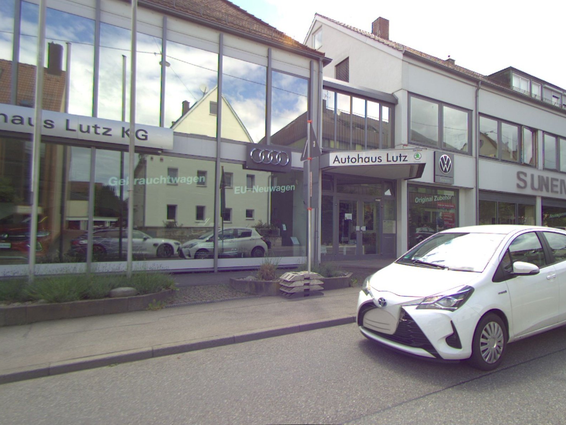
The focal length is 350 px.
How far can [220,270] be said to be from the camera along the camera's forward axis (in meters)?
9.20

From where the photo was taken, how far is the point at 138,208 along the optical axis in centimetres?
2292

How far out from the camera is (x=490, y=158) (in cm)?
1527

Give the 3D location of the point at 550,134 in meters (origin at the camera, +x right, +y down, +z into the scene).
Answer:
(14.60, -4.10, 18.10)

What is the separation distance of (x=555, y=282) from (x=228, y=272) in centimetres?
674

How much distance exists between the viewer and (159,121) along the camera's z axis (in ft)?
29.5

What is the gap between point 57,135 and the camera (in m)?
7.88

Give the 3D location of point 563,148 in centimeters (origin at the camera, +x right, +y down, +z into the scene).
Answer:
(1565, -341, 1847)

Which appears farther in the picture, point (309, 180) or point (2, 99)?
point (2, 99)

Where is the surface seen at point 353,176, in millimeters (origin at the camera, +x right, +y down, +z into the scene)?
(3003, -1433, 14533)

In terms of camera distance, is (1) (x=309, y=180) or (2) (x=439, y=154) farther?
(2) (x=439, y=154)

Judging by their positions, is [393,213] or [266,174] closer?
[393,213]

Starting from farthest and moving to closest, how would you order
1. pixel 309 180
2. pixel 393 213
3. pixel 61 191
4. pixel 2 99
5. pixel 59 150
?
1. pixel 61 191
2. pixel 393 213
3. pixel 59 150
4. pixel 2 99
5. pixel 309 180

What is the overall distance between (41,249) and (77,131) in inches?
102

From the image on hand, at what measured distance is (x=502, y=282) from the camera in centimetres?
378

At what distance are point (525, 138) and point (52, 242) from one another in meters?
20.6

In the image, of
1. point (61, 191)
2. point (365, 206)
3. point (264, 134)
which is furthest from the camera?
point (61, 191)

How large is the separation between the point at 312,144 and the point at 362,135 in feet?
19.6

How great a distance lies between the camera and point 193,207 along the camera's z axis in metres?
24.5

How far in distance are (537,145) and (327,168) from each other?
13033 millimetres

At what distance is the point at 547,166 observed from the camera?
17.5 meters

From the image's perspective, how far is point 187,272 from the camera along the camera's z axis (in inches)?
348

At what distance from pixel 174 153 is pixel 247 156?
190 centimetres
